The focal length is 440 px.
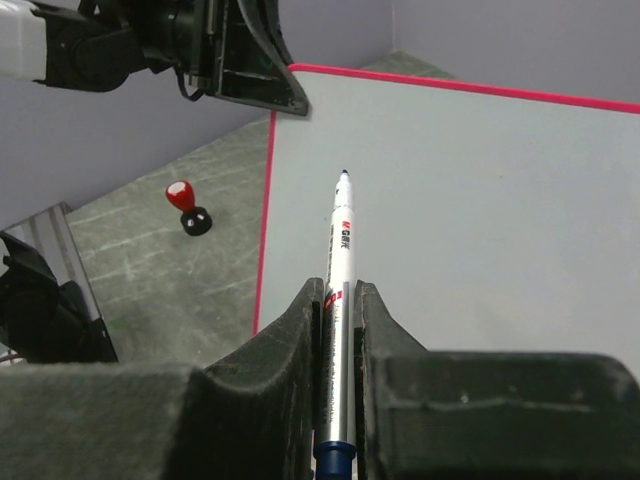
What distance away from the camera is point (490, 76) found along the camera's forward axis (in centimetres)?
74.1

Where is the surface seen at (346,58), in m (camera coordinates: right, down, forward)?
(0.055, -0.372, 0.884)

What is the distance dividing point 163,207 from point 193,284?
17.8 centimetres

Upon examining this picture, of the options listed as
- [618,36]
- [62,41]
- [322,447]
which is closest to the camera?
[322,447]

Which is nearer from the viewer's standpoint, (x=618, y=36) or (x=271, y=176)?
(x=271, y=176)

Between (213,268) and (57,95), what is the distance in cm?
34.6

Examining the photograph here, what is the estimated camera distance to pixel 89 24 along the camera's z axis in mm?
368

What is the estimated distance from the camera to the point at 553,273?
11.16 inches

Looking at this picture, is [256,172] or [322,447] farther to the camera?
[256,172]

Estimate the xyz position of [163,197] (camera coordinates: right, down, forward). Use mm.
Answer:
(-247, -68, 716)

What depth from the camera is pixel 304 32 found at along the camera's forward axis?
803mm

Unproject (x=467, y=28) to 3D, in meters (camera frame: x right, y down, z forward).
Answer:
(0.257, -0.369, 0.730)

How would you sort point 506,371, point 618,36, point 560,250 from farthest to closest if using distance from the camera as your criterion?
point 618,36, point 560,250, point 506,371

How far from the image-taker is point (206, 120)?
0.797 m

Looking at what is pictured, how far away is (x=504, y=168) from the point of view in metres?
0.289

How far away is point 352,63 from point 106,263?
0.603 metres

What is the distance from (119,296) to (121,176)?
267 mm

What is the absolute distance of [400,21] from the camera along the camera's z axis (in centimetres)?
88.2

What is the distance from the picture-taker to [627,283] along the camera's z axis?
25.9cm

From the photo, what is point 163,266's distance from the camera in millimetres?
613

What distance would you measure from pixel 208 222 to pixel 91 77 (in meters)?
0.283

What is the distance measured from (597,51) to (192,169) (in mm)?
639

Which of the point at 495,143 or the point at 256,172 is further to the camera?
the point at 256,172
